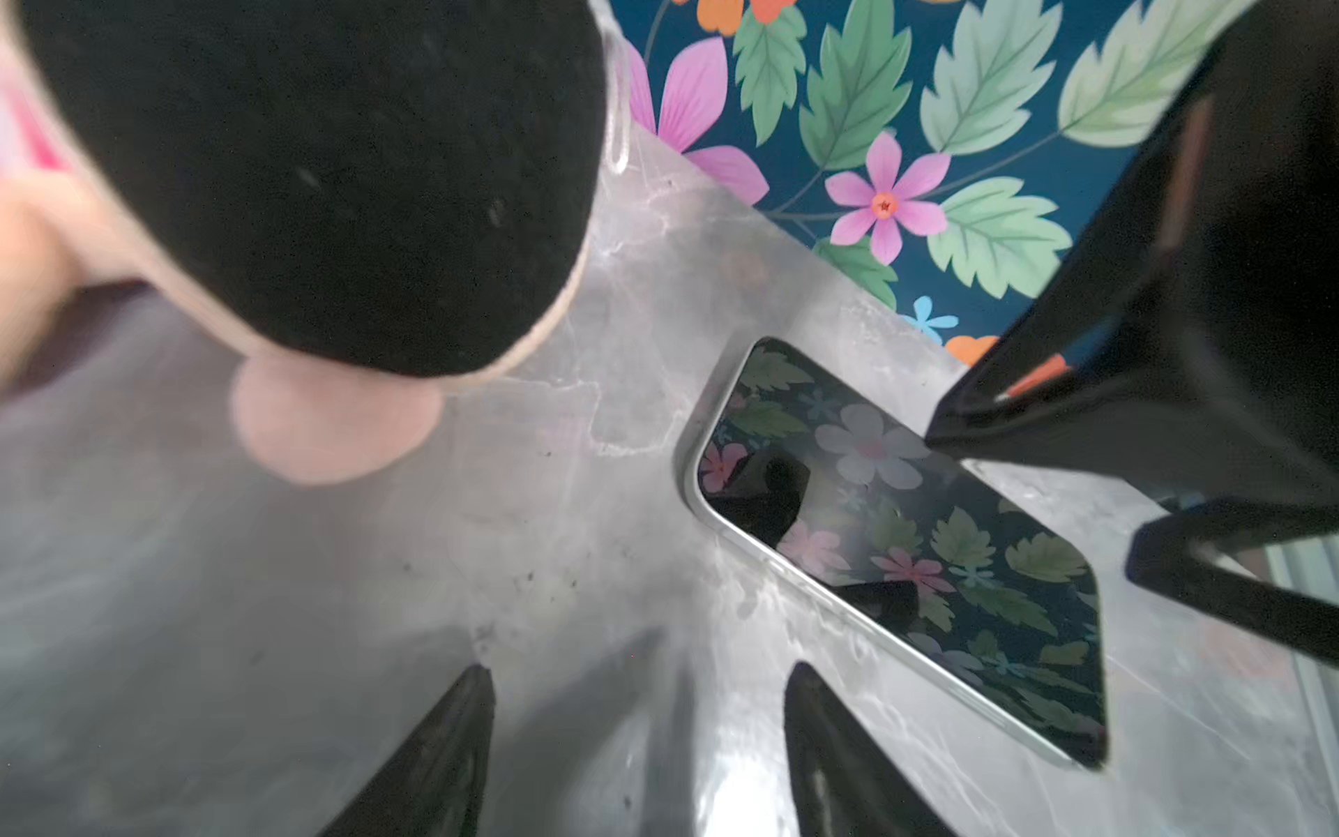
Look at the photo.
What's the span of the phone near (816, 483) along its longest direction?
14.6 centimeters
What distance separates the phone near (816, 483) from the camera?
14.4 centimeters
